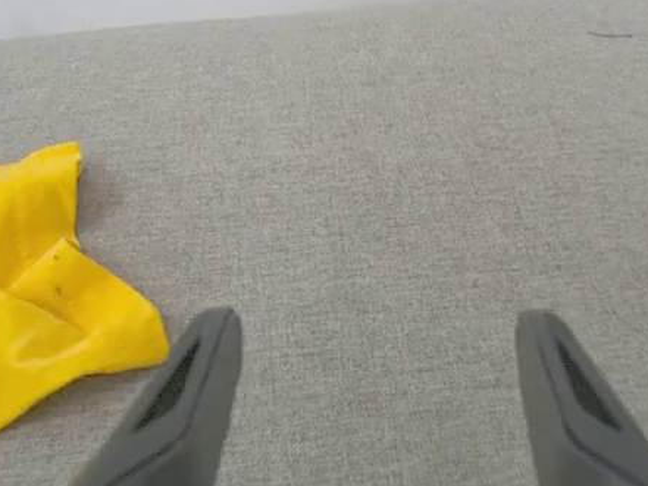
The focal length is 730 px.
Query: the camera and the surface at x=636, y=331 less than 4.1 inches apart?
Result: no
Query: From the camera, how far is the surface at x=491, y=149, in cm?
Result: ~27 centimetres
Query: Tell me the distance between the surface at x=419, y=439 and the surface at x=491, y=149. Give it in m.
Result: ~0.13 metres
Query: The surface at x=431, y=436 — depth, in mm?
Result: ~181 millimetres
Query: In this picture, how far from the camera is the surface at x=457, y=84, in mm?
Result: ~306 millimetres
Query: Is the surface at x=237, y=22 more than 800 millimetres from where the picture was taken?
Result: no
